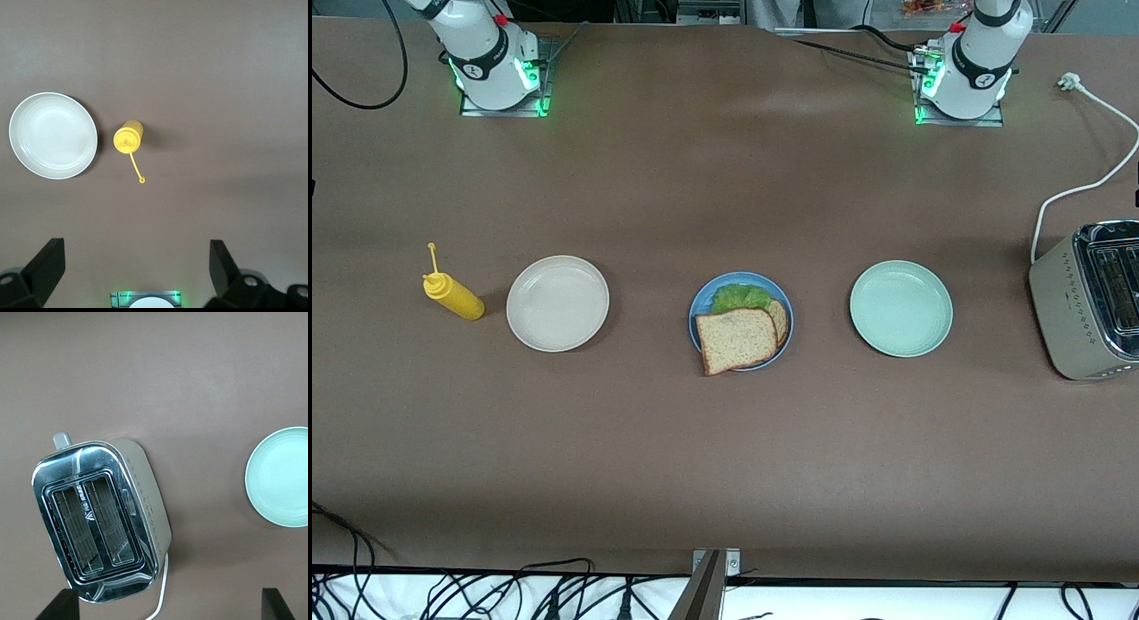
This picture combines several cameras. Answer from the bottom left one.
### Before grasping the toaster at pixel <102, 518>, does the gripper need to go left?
Yep

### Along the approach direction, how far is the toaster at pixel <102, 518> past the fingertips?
~314 mm

